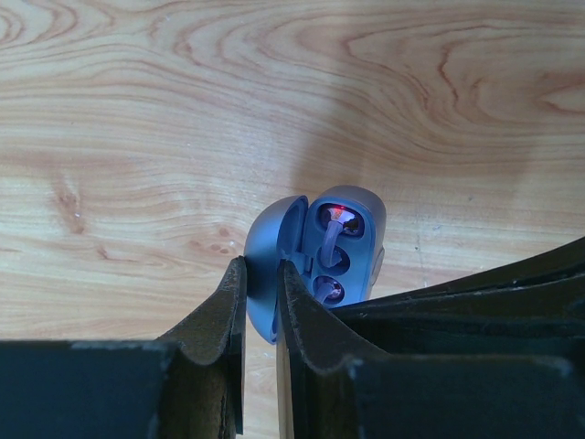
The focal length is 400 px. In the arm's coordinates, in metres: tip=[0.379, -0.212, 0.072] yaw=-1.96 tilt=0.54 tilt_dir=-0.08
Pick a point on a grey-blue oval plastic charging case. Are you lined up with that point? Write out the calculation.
Grey-blue oval plastic charging case: at (285, 235)
Where the gripper would land: (285, 215)
Gap right in the picture ~ 0.008 m
Gap up in the picture ~ 0.016 m, ignoring height (the point only appears below the landing spot because of the viewpoint)
Picture right, in the arm's axes = (cos(yaw), sin(yaw)) = (cos(-1.96), sin(-1.96)) = (-0.379, -0.925)
Picture up, in the arm's axes = (-sin(yaw), cos(yaw)) = (0.925, -0.379)
Move = gap right * picture right + gap up * picture up = 0.008 * (-0.379, -0.925) + 0.016 * (0.925, -0.379) = (0.012, -0.013) m
Goal = tip + move = (0.379, -0.212) + (0.012, -0.013) = (0.391, -0.225) m
Length of the move = sqrt(0.012**2 + (-0.013)**2) = 0.018 m
Lined up (within 0.02 m)? 0.018 < 0.02, so yes
